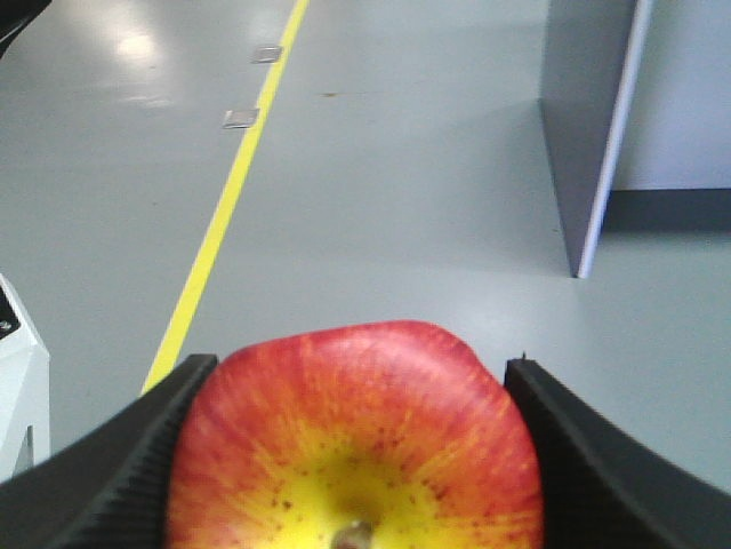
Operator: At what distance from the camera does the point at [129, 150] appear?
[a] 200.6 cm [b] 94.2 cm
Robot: a
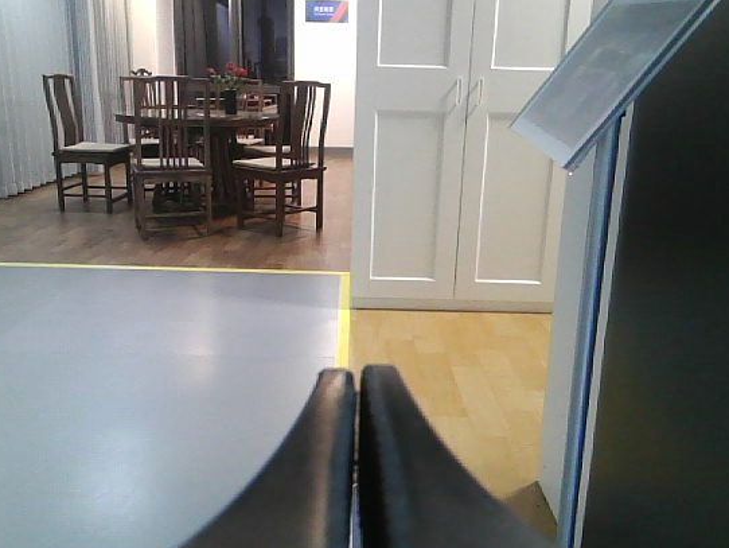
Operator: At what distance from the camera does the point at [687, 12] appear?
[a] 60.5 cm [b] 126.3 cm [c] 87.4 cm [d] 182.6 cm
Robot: a
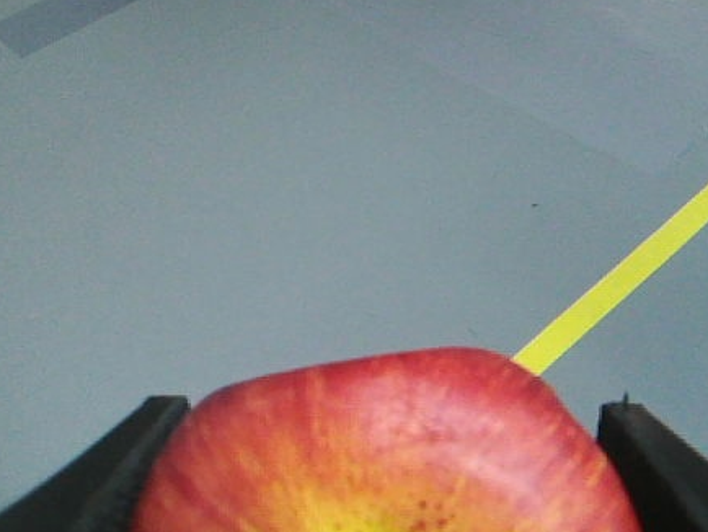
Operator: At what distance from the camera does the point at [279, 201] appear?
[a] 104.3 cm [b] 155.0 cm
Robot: b
